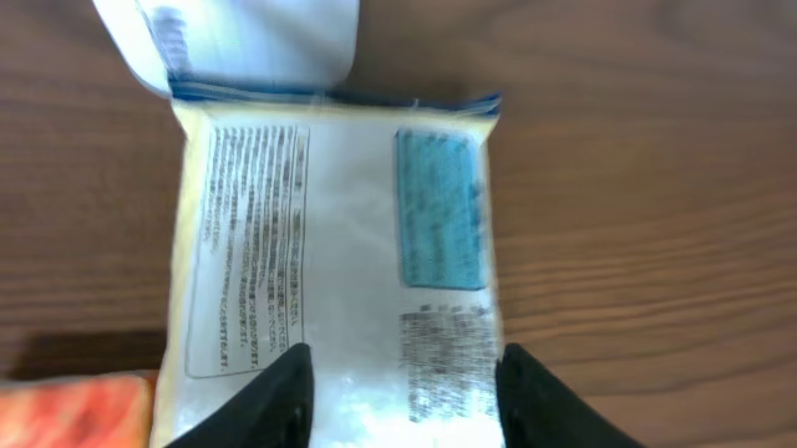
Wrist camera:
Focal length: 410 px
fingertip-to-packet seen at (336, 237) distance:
5 centimetres
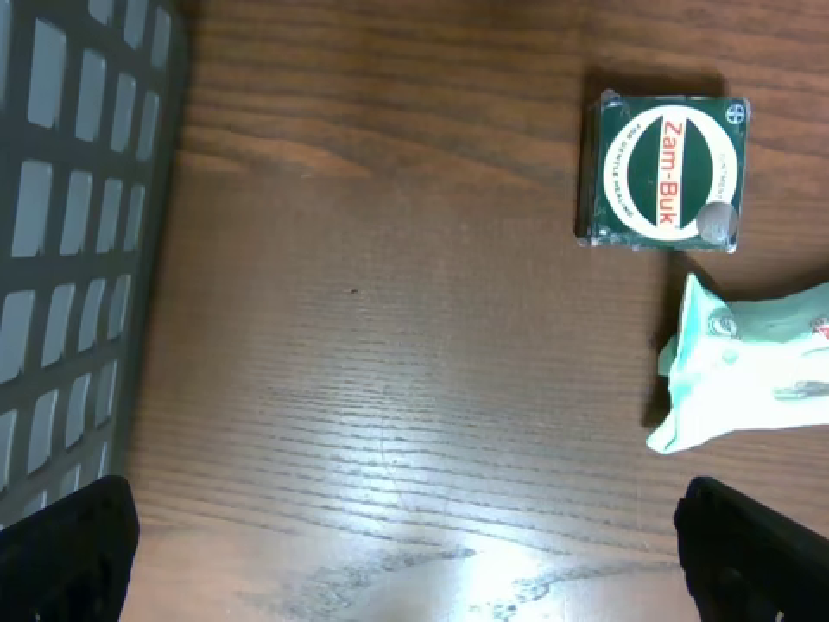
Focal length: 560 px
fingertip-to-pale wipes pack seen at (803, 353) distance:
21 centimetres
